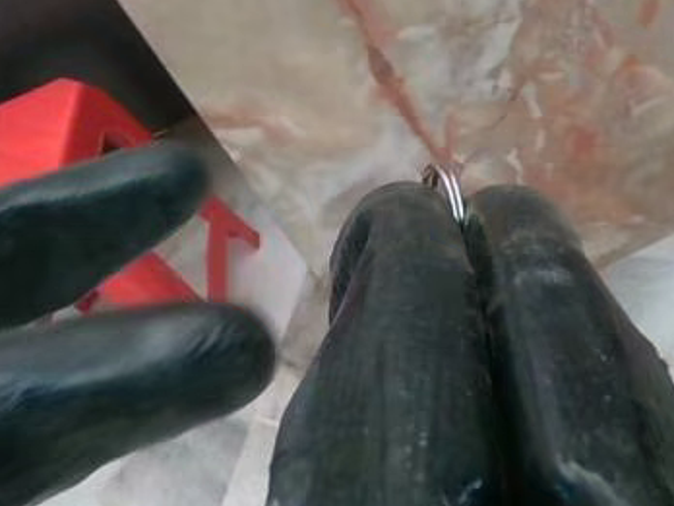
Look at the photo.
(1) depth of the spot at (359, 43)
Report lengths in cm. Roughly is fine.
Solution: about 58 centimetres
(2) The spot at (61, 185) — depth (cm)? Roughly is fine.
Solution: about 18 centimetres
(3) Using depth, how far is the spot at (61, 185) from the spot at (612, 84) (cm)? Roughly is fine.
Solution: about 56 centimetres
